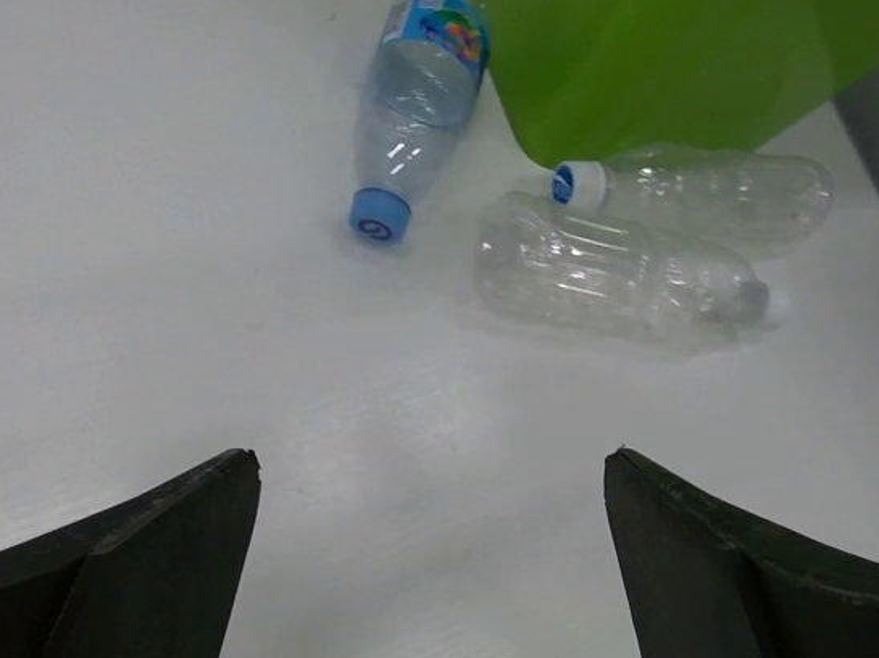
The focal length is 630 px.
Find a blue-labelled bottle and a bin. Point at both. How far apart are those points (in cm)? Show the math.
Blue-labelled bottle: pixel (415, 112), depth ~ 34.7 cm
Bin: pixel (660, 60), depth ~ 32.8 cm
Gap in the image plane ~ 13.1 cm
Depth gap = 34.7 - 32.8 = 1.9 cm
Straight-line distance = sqrt(gap in the image plane**2 + depth gap**2) = sqrt(13.1**2 + 1.9**2) = 13.2 cm
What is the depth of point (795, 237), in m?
0.462
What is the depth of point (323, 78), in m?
0.380
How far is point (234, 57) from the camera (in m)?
0.361
